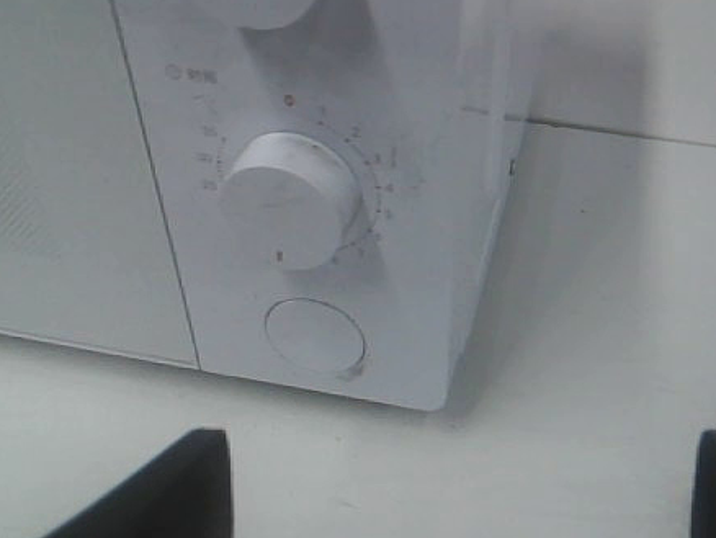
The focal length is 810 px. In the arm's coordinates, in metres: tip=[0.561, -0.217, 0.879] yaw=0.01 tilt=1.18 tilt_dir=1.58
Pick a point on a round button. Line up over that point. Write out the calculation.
Round button: pixel (316, 340)
Where the gripper would land: below the picture
Error right in the picture: about -0.048 m
Error up in the picture: about 0.124 m
Picture right, in the arm's axes = (cos(yaw), sin(yaw)) = (cos(0.01), sin(0.01)) = (1.000, 0.010)
Picture up, in the arm's axes = (-sin(yaw), cos(yaw)) = (-0.010, 1.000)
Move = error right * picture right + error up * picture up = -0.048 * (1.000, 0.010) + 0.124 * (-0.010, 1.000) = (-0.049, 0.124) m
Target = tip + move = (0.561, -0.217) + (-0.049, 0.124) = (0.512, -0.093) m
Length of the move = sqrt((-0.049)^2 + 0.124^2) = 0.133 m
Lined up already (within 0.02 m)? 0.133 >= 0.02, so no
